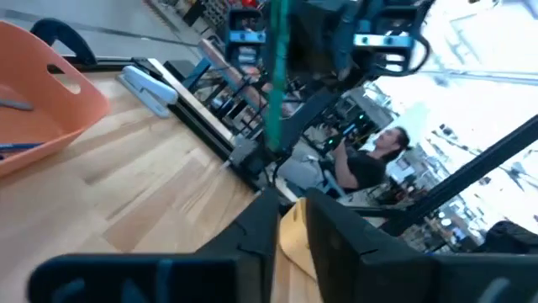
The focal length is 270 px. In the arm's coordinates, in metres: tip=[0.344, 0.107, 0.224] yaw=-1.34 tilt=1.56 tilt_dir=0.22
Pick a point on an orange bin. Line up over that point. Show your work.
Orange bin: pixel (50, 93)
Where the gripper would land: below the image
Error right in the image ≈ -0.213 m
Error up in the image ≈ 0.250 m
Image right, in the arm's axes = (cos(yaw), sin(yaw)) = (cos(-1.34), sin(-1.34)) = (0.229, -0.973)
Image up, in the arm's axes = (-sin(yaw), cos(yaw)) = (0.973, 0.229)
Move = error right * image right + error up * image up = -0.213 * (0.229, -0.973) + 0.250 * (0.973, 0.229) = (0.194, 0.264) m
Goal = tip + move = (0.344, 0.107) + (0.194, 0.264) = (0.538, 0.371) m
Length of the move = sqrt(0.194^2 + 0.264^2) = 0.328 m
Lined up already (within 0.02 m)? 0.328 >= 0.02, so no
